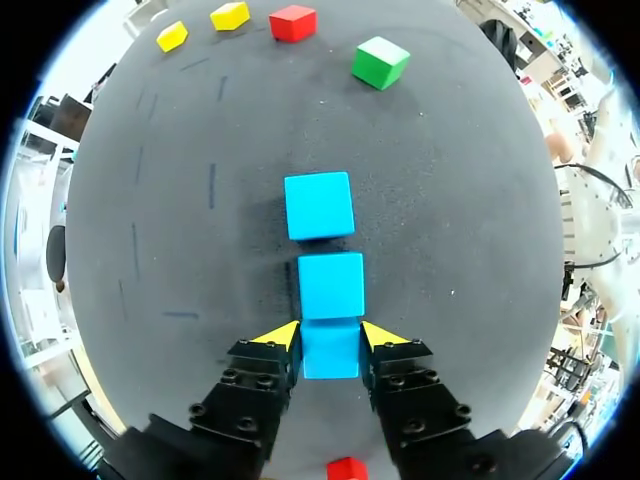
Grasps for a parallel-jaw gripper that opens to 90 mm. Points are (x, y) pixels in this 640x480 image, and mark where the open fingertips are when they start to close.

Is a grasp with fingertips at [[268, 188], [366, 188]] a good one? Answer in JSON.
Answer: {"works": true}

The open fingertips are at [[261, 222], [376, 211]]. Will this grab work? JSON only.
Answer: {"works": true}

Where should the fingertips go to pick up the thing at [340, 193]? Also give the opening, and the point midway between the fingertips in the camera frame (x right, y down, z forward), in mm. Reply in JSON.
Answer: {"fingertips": [[272, 218], [364, 207]], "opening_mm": 53, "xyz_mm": [-6, -18, 116]}

